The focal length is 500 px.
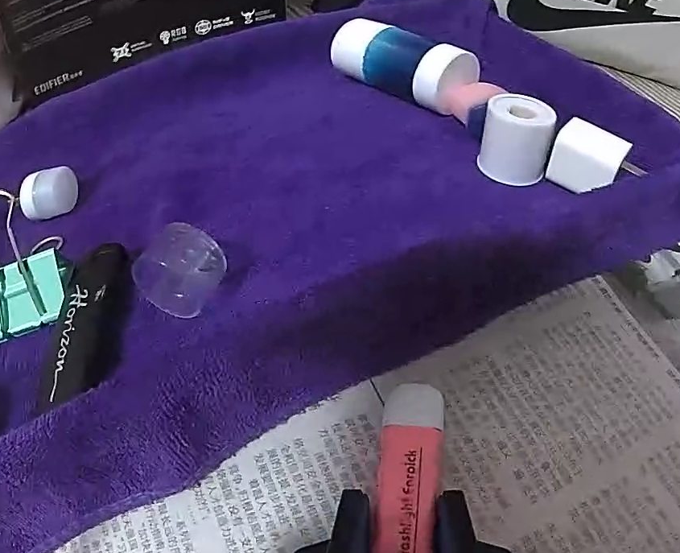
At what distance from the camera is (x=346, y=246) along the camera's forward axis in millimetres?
177

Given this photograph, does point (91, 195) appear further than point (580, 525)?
Yes

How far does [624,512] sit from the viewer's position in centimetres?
10.9

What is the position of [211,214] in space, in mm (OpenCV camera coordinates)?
(-51, -26, 194)

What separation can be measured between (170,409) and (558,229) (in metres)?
0.12

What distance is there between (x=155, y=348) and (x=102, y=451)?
48 millimetres

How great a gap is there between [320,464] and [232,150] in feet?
0.51

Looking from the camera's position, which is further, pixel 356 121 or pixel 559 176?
pixel 356 121

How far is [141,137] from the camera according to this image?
0.24 metres

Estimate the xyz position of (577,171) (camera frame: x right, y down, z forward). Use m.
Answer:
(0.095, -0.047, 0.185)

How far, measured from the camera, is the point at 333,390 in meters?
0.14

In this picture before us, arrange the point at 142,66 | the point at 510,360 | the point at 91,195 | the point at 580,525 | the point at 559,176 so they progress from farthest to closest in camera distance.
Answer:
the point at 142,66
the point at 91,195
the point at 559,176
the point at 510,360
the point at 580,525

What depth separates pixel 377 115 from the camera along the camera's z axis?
0.24m

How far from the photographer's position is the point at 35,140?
0.738 feet

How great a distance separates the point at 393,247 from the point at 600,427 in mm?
92

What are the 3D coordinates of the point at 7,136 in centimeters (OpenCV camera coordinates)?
(-18.1, -8.6, 21.9)

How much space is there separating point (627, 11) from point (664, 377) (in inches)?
10.88

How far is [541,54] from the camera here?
0.25 m

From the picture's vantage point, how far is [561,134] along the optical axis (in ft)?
0.60

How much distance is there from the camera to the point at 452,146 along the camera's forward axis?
0.717ft

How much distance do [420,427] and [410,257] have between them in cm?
4.4

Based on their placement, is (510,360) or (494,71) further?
(494,71)

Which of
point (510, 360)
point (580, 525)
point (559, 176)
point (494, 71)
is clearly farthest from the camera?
point (494, 71)
